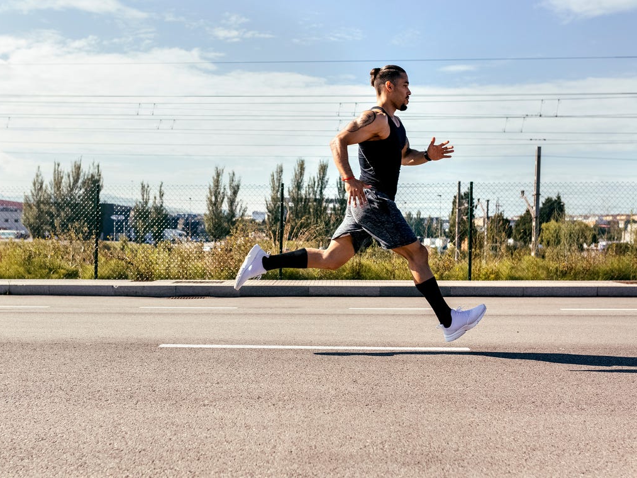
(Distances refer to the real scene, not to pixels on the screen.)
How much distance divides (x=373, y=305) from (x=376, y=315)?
1227mm

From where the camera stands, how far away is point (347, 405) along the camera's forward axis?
352cm

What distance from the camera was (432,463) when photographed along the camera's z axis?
268 cm

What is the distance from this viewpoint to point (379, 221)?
4.80 m

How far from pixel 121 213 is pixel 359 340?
970 centimetres

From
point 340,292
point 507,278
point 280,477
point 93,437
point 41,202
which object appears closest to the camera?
point 280,477

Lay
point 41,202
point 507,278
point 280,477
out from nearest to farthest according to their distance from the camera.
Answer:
1. point 280,477
2. point 507,278
3. point 41,202

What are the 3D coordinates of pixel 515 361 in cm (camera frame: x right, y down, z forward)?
(136, 85, 469)

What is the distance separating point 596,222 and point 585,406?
11.0m

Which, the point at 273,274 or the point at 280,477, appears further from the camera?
the point at 273,274

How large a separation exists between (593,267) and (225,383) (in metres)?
10.6

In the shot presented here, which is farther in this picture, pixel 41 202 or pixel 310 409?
pixel 41 202

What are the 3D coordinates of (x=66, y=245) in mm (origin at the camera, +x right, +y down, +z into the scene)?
(-5277, 138, 14279)

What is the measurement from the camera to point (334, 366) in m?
4.50

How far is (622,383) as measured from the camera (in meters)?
4.03

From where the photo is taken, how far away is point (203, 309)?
8201 mm

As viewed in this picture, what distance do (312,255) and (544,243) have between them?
33.0ft

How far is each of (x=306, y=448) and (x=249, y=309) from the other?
5.49m

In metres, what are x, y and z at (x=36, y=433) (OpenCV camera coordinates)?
(-1.27, 0.87, 3.07)

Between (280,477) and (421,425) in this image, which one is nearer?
(280,477)

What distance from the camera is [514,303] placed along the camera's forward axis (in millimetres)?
9357

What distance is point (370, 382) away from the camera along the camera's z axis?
159 inches

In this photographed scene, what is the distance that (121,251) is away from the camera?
43.6ft
